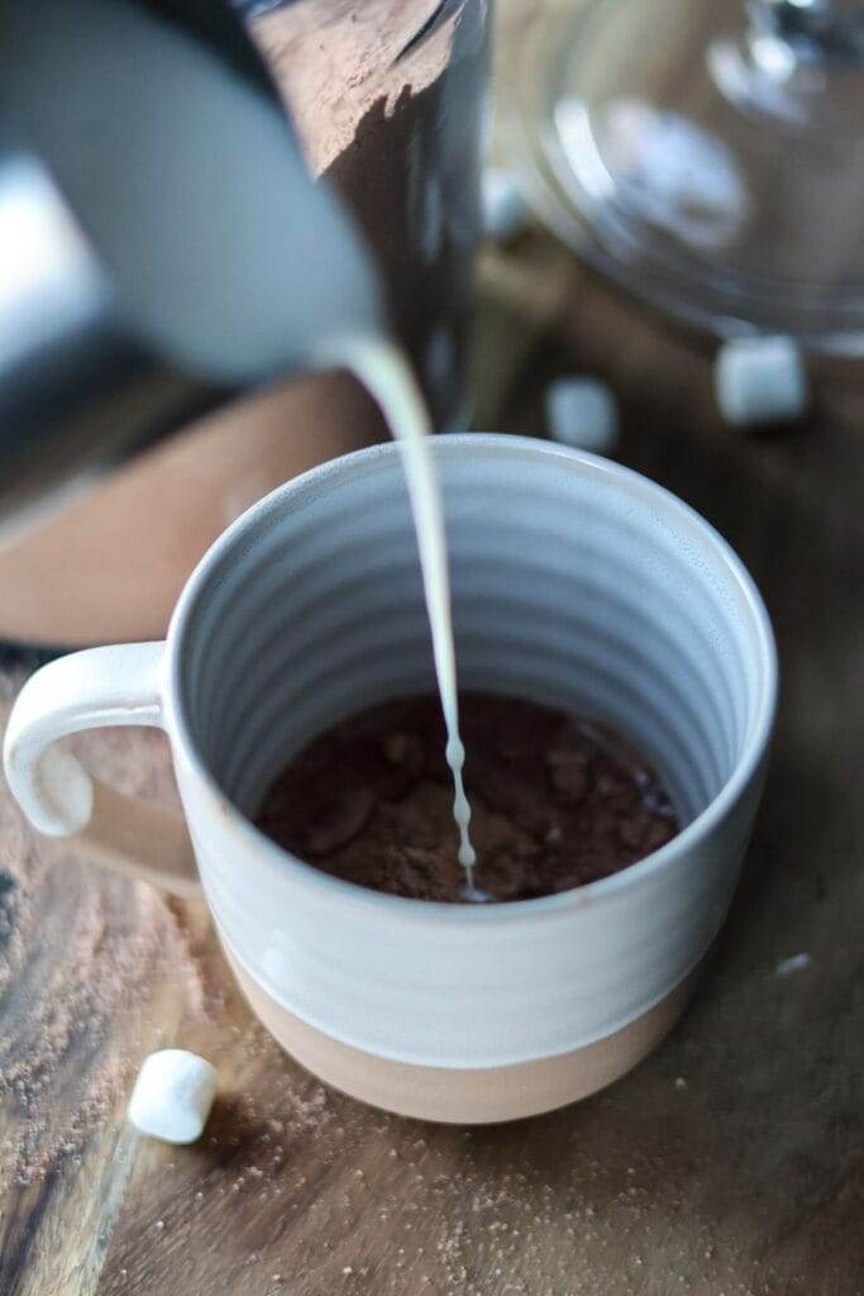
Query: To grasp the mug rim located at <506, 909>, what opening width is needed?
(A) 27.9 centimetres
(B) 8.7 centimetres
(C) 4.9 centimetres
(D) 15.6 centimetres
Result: B
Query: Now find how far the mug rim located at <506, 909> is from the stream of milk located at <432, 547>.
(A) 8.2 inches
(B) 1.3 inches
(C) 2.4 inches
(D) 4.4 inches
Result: C
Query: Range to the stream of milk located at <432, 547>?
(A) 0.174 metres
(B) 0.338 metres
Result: B
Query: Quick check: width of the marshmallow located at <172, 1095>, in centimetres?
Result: 1.3 centimetres
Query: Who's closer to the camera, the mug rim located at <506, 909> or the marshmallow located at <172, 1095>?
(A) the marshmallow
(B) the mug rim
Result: B
